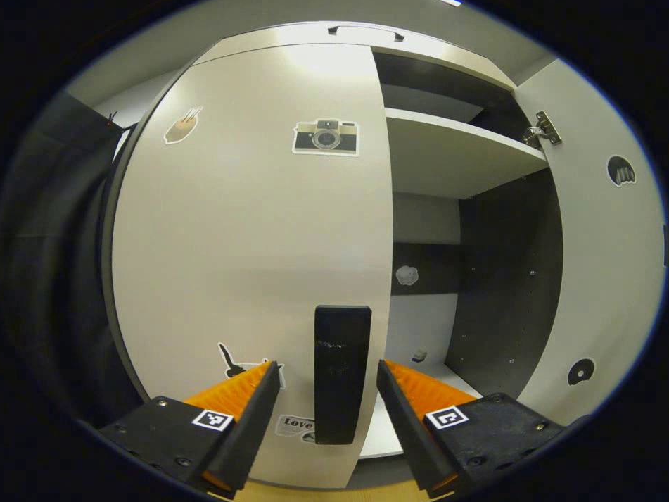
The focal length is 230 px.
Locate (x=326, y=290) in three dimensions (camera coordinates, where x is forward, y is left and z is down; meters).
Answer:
(0.143, 0.005, 0.029)

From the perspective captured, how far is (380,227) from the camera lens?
14.4 cm

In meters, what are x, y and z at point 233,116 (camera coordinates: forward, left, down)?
(0.142, 0.083, -0.128)

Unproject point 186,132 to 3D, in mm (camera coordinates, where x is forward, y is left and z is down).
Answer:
(141, 130, -121)

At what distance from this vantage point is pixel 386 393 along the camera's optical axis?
0.104m

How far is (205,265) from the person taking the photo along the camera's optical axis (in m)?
0.140

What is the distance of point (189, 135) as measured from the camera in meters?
0.141

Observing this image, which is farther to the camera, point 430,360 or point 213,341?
point 430,360

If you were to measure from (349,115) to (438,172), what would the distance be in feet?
0.658

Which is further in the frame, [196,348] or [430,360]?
[430,360]

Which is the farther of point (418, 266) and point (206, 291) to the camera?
point (418, 266)

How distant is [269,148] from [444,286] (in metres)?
0.439

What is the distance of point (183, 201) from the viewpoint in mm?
140

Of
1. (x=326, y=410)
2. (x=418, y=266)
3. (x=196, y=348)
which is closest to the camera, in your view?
(x=326, y=410)

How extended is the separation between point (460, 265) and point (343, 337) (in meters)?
0.421

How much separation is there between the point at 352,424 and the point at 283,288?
0.392 ft

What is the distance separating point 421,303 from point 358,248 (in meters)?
0.358

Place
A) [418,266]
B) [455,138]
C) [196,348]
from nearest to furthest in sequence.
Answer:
[196,348]
[455,138]
[418,266]

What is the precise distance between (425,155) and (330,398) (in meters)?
0.292

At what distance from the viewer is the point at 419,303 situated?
434 millimetres

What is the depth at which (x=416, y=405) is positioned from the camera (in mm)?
75

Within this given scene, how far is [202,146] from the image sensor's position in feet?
0.462

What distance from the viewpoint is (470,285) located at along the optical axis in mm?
388
